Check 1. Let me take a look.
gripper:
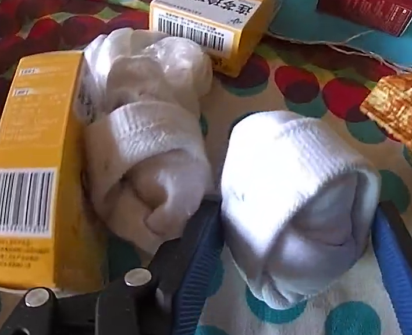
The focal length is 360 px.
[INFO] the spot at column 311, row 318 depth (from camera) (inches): 5.1
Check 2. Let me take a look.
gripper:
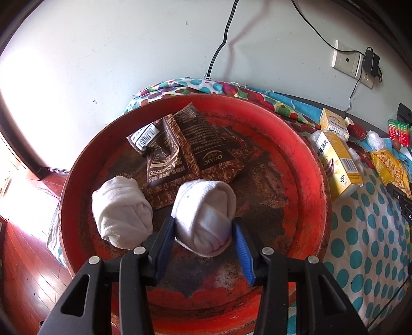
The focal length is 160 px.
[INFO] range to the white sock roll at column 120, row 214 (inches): 4.8
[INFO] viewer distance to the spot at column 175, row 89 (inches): 11.3
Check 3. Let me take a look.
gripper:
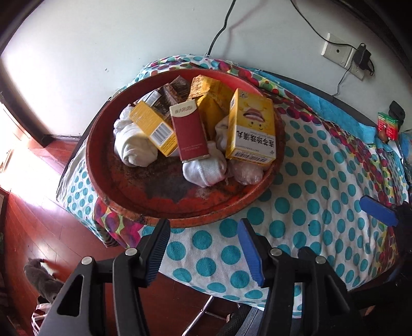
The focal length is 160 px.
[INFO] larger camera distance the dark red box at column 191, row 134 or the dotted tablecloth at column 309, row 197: dotted tablecloth
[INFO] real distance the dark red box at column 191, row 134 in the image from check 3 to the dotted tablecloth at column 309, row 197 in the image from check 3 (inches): 7.7
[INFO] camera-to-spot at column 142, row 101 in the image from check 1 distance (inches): 5.0
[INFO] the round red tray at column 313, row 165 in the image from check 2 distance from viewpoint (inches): 6.0
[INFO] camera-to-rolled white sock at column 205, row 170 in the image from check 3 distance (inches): 7.1
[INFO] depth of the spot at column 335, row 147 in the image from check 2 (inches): 5.7
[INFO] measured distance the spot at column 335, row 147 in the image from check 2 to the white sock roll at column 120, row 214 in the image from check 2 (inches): 9.8
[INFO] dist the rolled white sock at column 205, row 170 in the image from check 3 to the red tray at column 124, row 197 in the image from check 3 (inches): 4.9
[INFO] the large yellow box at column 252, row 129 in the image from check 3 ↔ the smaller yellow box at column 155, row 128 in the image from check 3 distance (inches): 4.6
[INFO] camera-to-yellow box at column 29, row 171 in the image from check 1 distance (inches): 4.1
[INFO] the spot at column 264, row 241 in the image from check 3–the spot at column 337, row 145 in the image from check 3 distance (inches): 12.6
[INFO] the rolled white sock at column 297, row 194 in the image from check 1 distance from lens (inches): 3.7
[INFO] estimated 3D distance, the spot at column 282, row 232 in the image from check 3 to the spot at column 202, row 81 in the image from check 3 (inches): 9.8
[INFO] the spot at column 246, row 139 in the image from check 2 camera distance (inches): 8.9
